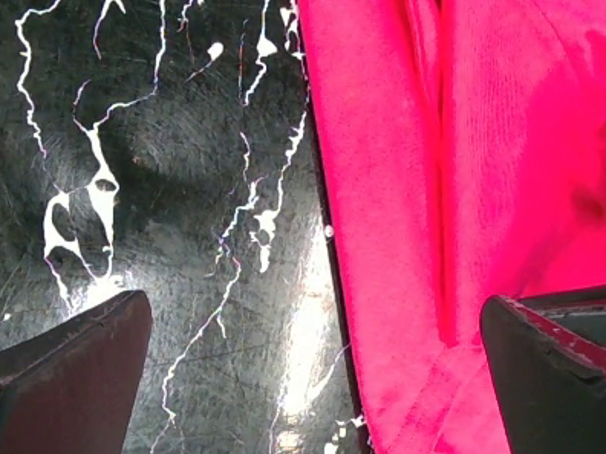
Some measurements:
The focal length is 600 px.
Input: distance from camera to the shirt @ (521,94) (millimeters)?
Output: ~275 millimeters.
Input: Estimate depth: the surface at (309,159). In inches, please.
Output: ~10.1 inches.
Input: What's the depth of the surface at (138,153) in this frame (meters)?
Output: ~0.224 meters.
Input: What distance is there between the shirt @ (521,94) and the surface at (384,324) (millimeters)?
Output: ~125 millimeters.
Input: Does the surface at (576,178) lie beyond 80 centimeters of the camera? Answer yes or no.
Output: No.
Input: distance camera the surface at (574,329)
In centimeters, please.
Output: ~25.1 centimeters.
